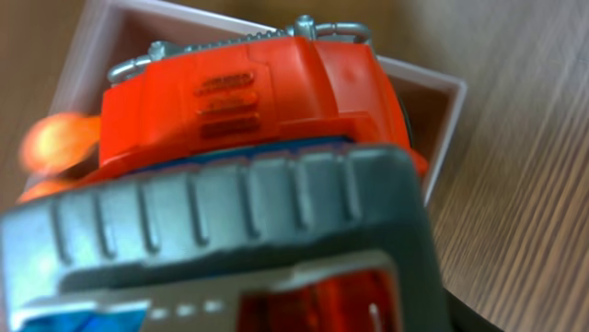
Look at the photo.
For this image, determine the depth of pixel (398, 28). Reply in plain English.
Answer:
In this image, the depth of pixel (398, 28) is roughly 21.6 cm.
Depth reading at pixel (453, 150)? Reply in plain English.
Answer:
Pixel (453, 150) appears at a camera distance of 20.4 cm.
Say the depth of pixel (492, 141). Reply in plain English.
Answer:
From where the picture was taken, pixel (492, 141) is about 19.9 cm away.
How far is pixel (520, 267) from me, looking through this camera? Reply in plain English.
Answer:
Measured from the camera, pixel (520, 267) is 19.2 cm away.
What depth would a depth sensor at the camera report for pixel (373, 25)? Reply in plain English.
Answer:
The camera sees pixel (373, 25) at a depth of 22.0 cm.
